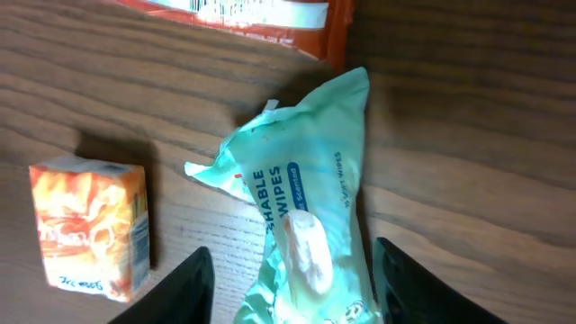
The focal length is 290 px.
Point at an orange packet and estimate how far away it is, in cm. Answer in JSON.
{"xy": [88, 192], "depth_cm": 13.9}
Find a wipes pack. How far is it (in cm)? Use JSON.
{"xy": [286, 166], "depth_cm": 10.3}
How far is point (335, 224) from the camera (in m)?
0.11
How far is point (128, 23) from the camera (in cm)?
14.1
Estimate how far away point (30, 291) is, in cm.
20.8
